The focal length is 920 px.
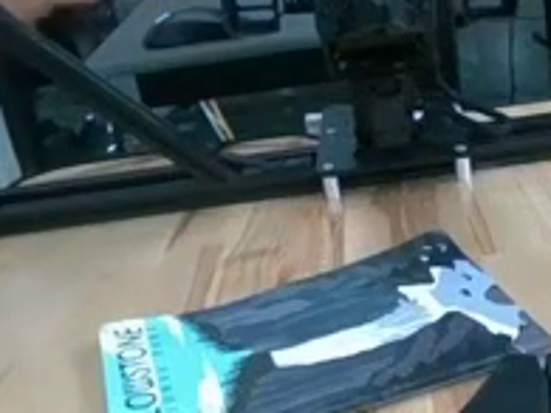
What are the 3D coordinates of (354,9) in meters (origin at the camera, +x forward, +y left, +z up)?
(0.552, -0.049, 0.118)

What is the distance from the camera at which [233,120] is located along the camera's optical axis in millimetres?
1142

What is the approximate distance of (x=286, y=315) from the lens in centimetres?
54.3

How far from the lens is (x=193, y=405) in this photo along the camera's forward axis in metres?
0.468

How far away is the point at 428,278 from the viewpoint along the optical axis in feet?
1.782

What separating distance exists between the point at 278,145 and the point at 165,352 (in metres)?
0.405

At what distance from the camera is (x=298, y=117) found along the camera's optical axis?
107.7cm

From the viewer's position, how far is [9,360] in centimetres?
57.3

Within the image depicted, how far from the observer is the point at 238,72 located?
1124mm

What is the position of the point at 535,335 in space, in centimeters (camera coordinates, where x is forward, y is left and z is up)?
(46.2, -13.6, -6.7)

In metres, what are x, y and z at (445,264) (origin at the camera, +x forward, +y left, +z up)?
(0.553, -0.105, -0.035)

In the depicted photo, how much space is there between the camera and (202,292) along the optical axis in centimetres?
61.4

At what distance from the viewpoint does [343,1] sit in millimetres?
559
